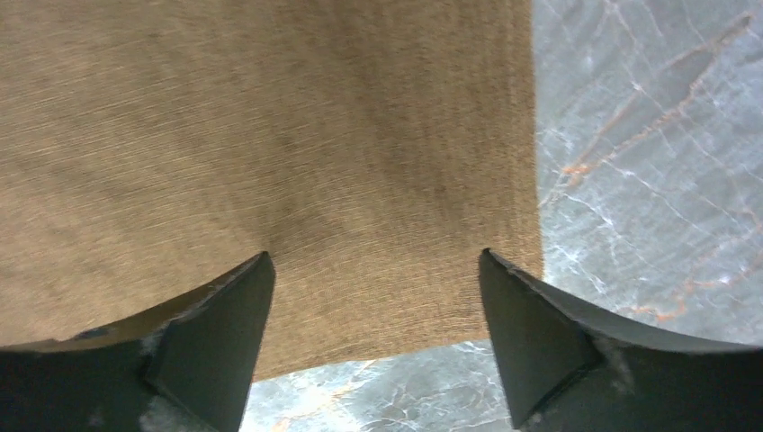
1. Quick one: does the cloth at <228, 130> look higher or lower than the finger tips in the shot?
Higher
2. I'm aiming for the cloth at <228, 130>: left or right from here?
Left
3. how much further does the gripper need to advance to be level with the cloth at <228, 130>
About 3.3cm
